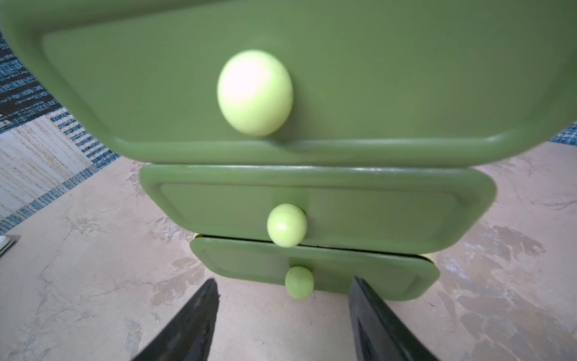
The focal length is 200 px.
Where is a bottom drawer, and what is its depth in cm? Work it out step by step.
Position in the image: (249, 262)
Edges: (198, 258), (435, 280)
Size in the image = sqrt((435 - 198)^2 + (280 - 258)^2) = 238 px
Actual size ≈ 19.6 cm
Depth = focal length * actual size / size in the image = 200 * 19.6 / 238 = 16.5 cm
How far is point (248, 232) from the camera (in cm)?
15.0
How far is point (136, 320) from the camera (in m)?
0.209
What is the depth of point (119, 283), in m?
0.239
